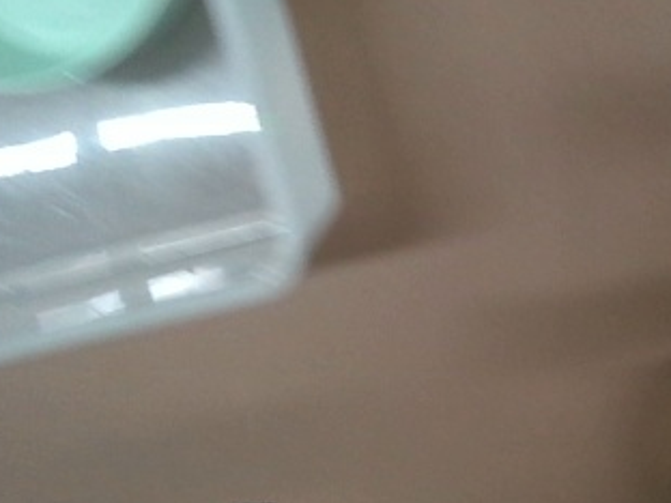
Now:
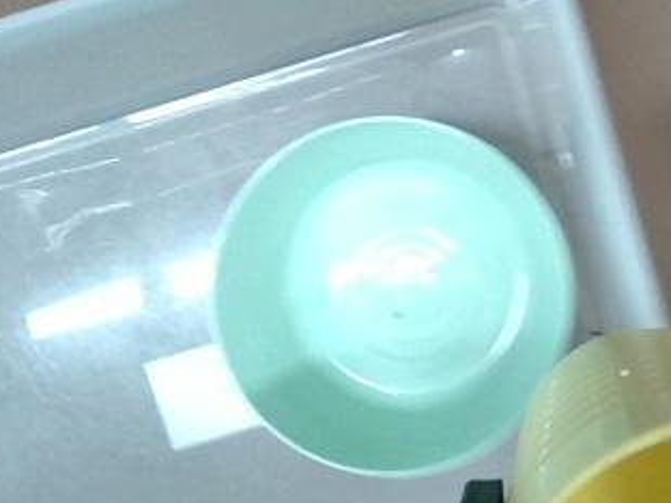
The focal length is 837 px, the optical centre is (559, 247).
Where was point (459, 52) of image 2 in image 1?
out of view
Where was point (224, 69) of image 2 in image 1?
out of view
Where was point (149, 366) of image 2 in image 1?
out of view
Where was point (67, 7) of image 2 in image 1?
out of view
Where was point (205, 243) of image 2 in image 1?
out of view
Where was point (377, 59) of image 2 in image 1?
out of view
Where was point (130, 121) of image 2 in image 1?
out of view
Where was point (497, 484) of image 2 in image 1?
on the gripper
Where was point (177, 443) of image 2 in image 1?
out of view
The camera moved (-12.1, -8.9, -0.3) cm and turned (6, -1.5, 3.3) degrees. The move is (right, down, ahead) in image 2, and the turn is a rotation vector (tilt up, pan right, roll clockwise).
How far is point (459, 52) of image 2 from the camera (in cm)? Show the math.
Match in image 1: out of view, so can't triangulate
Depth: about 31.8 cm
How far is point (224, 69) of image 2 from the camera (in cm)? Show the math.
Match in image 1: out of view, so can't triangulate
Depth: about 30.0 cm
